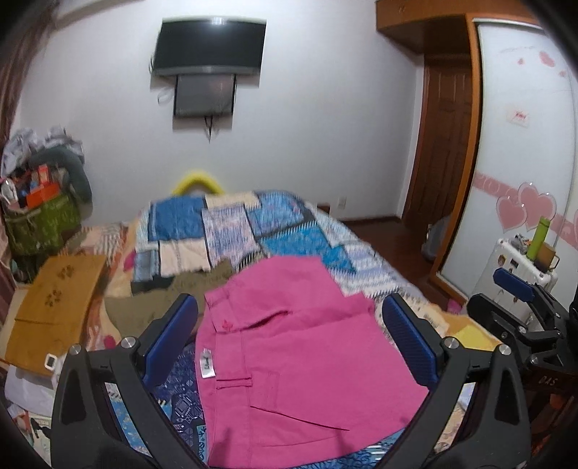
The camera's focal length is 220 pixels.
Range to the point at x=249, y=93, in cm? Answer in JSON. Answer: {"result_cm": 132.9}
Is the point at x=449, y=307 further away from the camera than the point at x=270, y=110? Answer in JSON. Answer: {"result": false}
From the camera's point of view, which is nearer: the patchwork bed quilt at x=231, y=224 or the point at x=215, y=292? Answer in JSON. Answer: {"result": "point at x=215, y=292"}
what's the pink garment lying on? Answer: The pink garment is on a patchwork quilt.
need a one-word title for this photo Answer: Bedroom
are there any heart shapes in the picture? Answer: Yes, there are pink hearts on the white surface at the right.
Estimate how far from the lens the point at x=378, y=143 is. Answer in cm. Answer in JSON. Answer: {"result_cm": 194.3}
